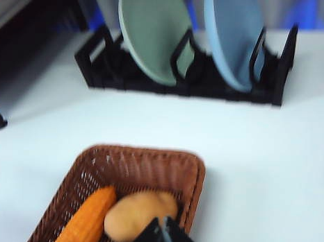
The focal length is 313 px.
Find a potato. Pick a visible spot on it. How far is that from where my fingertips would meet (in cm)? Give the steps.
Where the fingertips would meet: at (162, 225), depth ≈ 13.4 cm
Potato: at (141, 215), depth ≈ 36.4 cm
Ahead = object depth - fingertip depth = 36.4 - 13.4 = 23.0 cm
Right of the fingertips ≈ -2.5 cm
Down from the fingertips ≈ 3.3 cm
Total distance = √(ahead² + right² + down²) = √(23.0² + (-2.5)² + 3.3²) = 23.4 cm
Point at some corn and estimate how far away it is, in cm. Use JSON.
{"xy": [81, 232], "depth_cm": 38.7}
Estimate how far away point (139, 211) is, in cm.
36.6
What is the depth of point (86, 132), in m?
0.60
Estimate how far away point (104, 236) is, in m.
0.43
